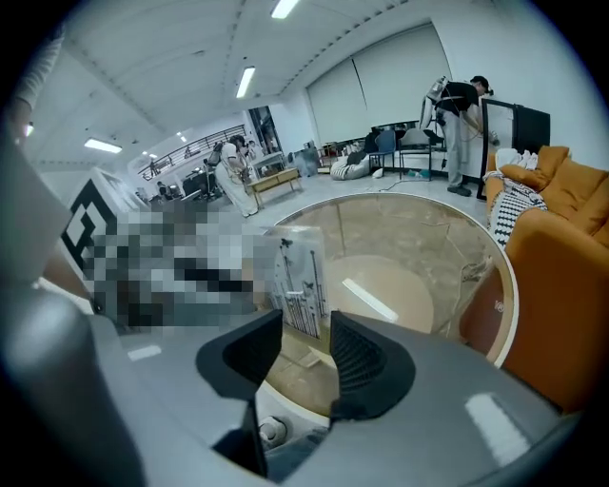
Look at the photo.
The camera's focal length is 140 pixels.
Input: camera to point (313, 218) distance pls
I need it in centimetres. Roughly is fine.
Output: 55 centimetres
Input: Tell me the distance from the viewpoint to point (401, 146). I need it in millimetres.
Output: 1746 millimetres
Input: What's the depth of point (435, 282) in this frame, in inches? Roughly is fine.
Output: 13 inches
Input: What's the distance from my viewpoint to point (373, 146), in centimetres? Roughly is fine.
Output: 238 centimetres
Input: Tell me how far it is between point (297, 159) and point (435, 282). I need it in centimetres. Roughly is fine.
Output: 435 centimetres
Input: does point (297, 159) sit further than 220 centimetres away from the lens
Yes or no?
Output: yes
